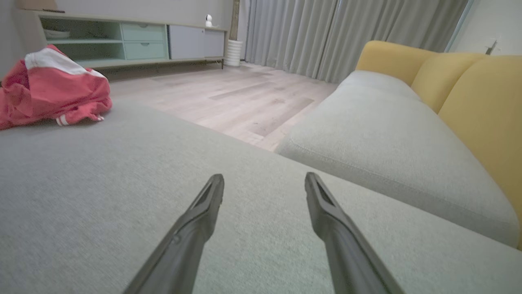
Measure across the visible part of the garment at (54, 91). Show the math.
Actual size ≈ 13.3 cm
Opposite edges: (51, 44), (56, 121)
Size in pixels = √((56 − 51)² + (121 − 44)²) = 77 px
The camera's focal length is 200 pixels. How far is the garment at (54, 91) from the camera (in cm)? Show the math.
Distance from the camera = focal length × actual size ÷ size in pixels = 200 × 13.3 ÷ 77 = 34.5 cm
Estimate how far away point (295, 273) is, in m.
0.171
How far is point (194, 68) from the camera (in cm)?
270.5
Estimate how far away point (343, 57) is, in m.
3.137
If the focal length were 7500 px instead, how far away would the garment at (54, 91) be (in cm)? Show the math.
Distance from the camera = focal length × actual size ÷ size in pixels = 7500 × 13.3 ÷ 77 = 1295.5 cm
